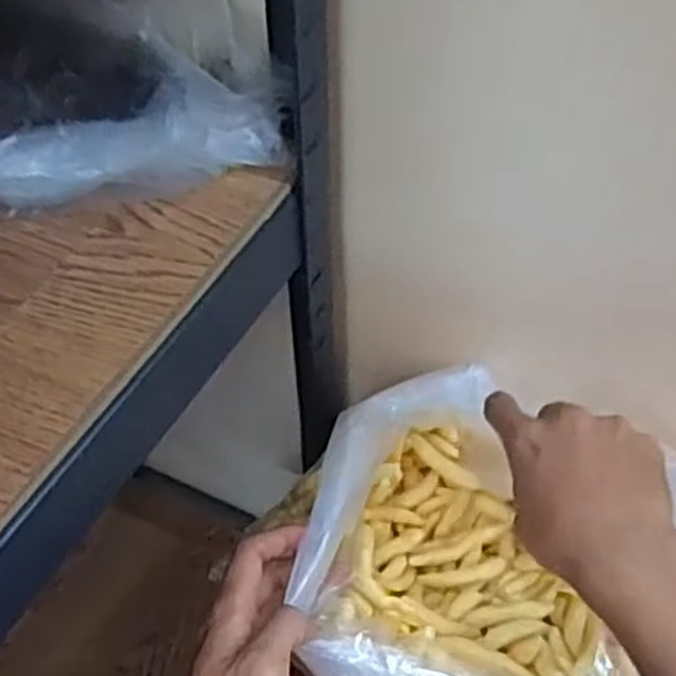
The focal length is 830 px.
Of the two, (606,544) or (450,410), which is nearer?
(606,544)

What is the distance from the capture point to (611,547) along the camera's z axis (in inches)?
14.87

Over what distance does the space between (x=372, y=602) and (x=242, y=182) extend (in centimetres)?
23.9

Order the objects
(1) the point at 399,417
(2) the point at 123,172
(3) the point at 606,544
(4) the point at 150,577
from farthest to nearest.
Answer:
1. (4) the point at 150,577
2. (1) the point at 399,417
3. (2) the point at 123,172
4. (3) the point at 606,544

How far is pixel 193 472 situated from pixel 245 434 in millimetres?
69

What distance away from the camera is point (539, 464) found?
1.365 ft

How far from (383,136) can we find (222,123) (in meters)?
0.102

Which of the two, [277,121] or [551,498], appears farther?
[277,121]

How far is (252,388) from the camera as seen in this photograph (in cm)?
87.8

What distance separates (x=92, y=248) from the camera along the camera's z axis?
16.78 inches

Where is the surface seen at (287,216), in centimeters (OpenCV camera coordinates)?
(-2.7, -6.1, 45.0)

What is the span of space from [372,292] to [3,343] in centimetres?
25.4

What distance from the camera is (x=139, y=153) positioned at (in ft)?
1.396

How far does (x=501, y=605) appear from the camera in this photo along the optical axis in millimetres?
477

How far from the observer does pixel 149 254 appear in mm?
421

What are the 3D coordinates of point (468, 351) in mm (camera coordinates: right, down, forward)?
(85, 12, 558)

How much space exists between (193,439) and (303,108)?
50.8 cm

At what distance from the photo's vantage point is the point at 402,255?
53.2 centimetres

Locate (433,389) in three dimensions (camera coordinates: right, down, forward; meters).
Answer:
(0.060, 0.035, 0.536)

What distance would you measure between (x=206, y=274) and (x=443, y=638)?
0.232m

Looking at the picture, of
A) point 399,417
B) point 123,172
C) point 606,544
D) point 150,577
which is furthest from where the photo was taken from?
point 150,577

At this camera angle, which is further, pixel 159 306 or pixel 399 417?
pixel 399 417

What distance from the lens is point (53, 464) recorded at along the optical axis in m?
0.333
